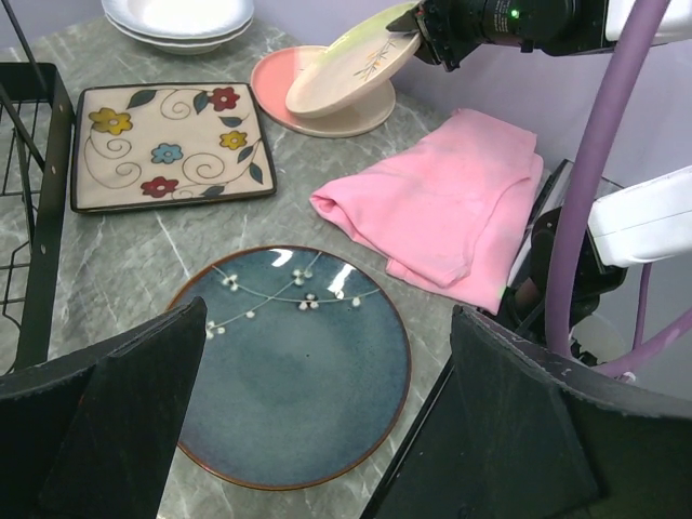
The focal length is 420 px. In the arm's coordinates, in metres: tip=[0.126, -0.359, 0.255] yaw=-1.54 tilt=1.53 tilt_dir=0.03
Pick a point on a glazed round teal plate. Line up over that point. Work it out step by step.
Glazed round teal plate: pixel (301, 386)
Where the gripper would land: (287, 455)
Offset right in the picture ~ 0.006 m
Offset up in the picture ~ 0.057 m
Picture right, in the arm's axes = (cos(yaw), sin(yaw)) = (cos(-1.54), sin(-1.54)) = (0.031, -1.000)
Picture up, in the arm's axes = (-sin(yaw), cos(yaw)) = (1.000, 0.031)
Move = offset right * picture right + offset up * picture up = 0.006 * (0.031, -1.000) + 0.057 * (1.000, 0.031) = (0.057, -0.004) m
New position = tip + move = (0.126, -0.359) + (0.057, -0.004) = (0.183, -0.363) m
Distance to move = sqrt(0.057**2 + (-0.004)**2) = 0.057 m
Lined up to begin with (within 0.02 m)? 0.057 >= 0.02, so no
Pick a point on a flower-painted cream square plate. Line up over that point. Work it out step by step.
Flower-painted cream square plate: pixel (171, 143)
Where the gripper would land: (287, 455)
Offset right in the picture ~ -0.173 m
Offset up in the picture ~ 0.341 m
Picture right, in the arm's axes = (cos(yaw), sin(yaw)) = (cos(-1.54), sin(-1.54)) = (0.031, -1.000)
Picture up, in the arm's axes = (-sin(yaw), cos(yaw)) = (1.000, 0.031)
Move = offset right * picture right + offset up * picture up = -0.173 * (0.031, -1.000) + 0.341 * (1.000, 0.031) = (0.336, 0.184) m
New position = tip + move = (0.126, -0.359) + (0.336, 0.184) = (0.462, -0.175) m
Distance to move = sqrt(0.336**2 + 0.184**2) = 0.383 m
Lined up to begin with (within 0.02 m)? 0.383 >= 0.02, so no
